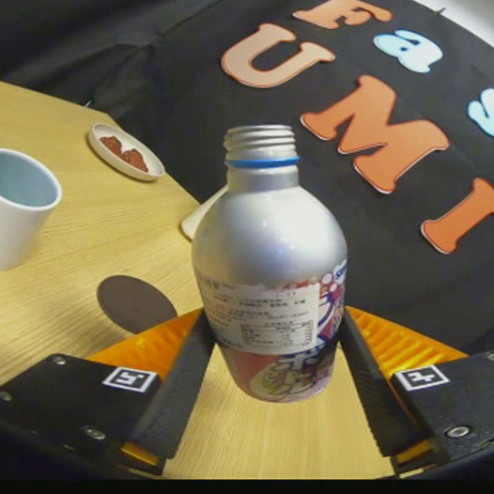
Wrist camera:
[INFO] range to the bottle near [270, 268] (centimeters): 10.0
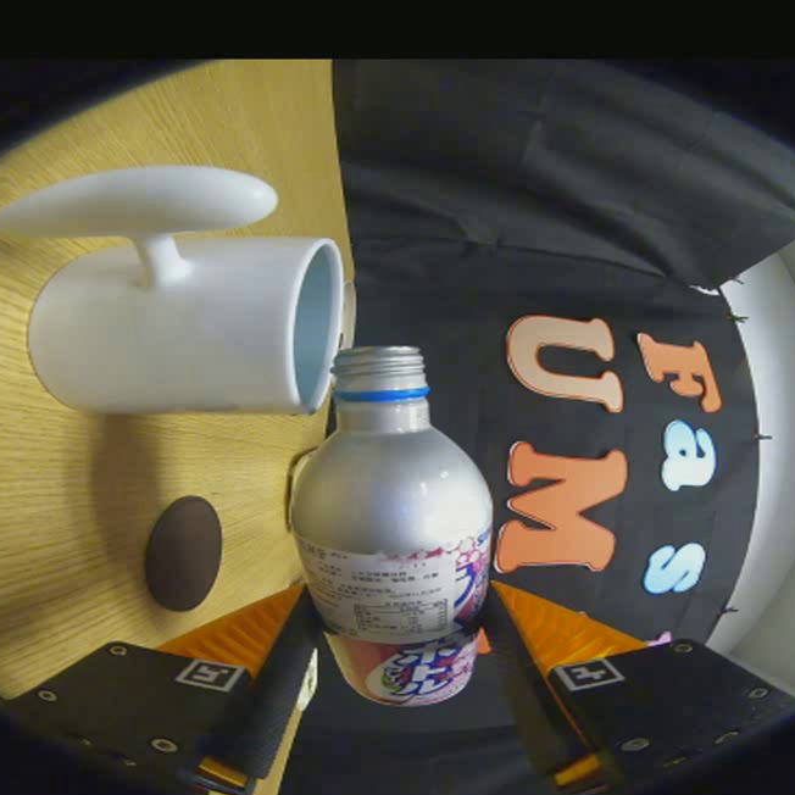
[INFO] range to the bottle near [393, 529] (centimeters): 9.9
